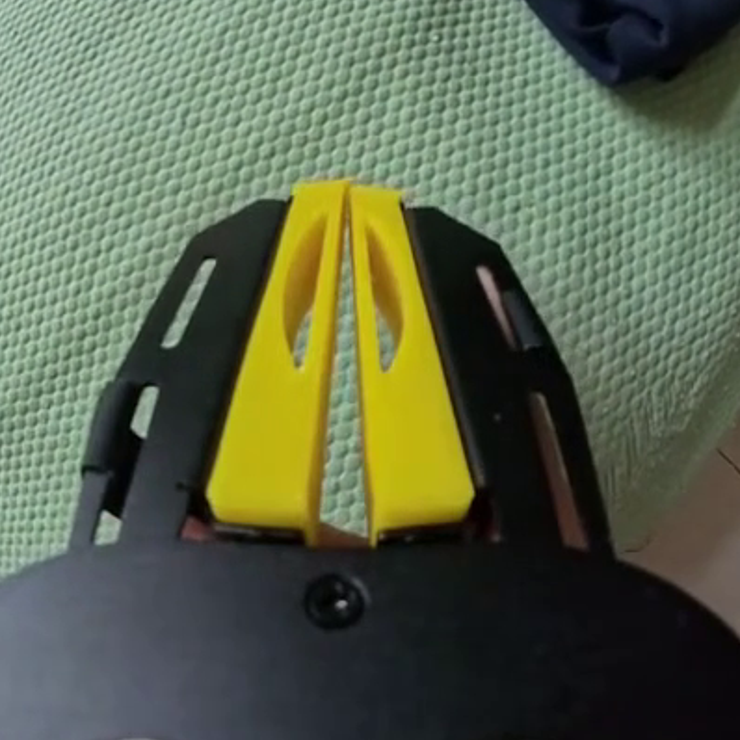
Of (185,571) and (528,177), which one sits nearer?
(185,571)

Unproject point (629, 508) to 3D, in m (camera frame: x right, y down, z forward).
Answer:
(0.121, 0.072, 0.234)

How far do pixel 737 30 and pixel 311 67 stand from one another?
0.233 m

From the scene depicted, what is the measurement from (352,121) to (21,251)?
17.2cm

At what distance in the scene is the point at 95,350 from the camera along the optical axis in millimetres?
218

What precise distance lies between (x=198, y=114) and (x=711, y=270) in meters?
0.250

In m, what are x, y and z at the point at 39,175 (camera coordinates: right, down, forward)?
(-0.162, -0.084, 0.210)

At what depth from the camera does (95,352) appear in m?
0.218

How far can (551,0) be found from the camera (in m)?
0.190

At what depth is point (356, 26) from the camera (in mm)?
200

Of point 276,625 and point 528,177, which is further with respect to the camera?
point 528,177

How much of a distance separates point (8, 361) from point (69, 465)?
0.192 ft

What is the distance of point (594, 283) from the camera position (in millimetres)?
209

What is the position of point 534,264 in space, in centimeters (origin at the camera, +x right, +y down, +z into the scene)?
(6.8, -4.1, 20.7)

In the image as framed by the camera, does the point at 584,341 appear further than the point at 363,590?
Yes

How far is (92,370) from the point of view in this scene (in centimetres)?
21.9

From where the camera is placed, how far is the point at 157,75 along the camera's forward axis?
204 millimetres

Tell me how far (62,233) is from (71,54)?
0.097m

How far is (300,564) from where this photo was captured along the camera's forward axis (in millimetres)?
57

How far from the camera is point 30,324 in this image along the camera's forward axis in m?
0.218

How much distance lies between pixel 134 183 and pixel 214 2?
0.098 meters
